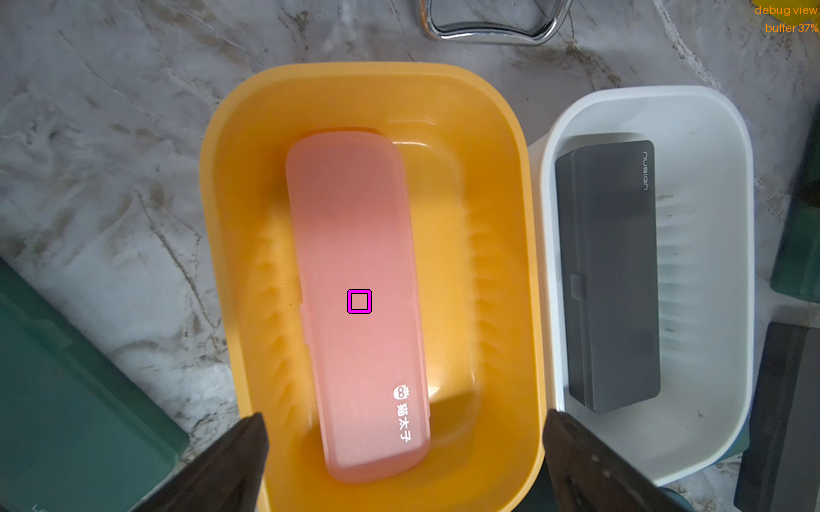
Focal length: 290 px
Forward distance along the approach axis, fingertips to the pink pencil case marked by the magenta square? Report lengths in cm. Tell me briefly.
9.3 cm along the approach axis.
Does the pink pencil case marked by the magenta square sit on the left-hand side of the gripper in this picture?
yes
